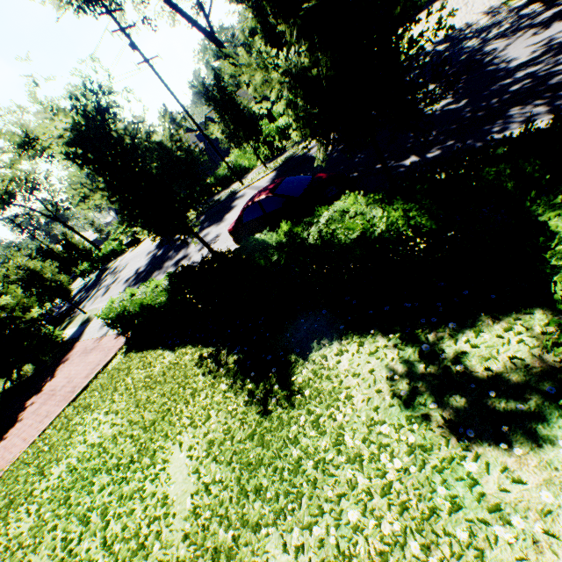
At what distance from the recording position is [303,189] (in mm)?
9102

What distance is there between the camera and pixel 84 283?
4347 centimetres

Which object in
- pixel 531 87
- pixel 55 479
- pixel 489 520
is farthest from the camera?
pixel 531 87

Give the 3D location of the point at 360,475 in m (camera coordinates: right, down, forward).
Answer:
(0.92, 2.26, 3.26)

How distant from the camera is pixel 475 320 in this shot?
3.95 m

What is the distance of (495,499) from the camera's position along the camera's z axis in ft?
8.23

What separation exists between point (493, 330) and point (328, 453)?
2694 millimetres

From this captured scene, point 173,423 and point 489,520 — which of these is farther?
point 173,423

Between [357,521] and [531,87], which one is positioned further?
[531,87]

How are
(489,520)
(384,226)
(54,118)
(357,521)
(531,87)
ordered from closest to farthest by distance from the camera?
(489,520) < (357,521) < (384,226) < (531,87) < (54,118)

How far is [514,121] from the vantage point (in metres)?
6.94

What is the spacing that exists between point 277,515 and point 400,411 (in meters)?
1.94

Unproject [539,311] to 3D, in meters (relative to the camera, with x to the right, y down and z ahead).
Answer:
(3.28, 0.38, 3.57)

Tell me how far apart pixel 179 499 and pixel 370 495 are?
310cm

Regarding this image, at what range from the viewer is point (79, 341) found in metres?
18.8

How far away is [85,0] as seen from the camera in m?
16.1

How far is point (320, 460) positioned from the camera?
3586mm

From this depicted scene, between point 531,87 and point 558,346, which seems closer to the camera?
point 558,346

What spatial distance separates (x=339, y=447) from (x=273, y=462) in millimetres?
979

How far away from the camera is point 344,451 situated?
3.52 metres

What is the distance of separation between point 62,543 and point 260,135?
19698 millimetres

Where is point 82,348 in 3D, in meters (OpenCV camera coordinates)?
(-11.89, 4.02, 16.80)

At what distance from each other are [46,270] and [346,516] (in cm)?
2755
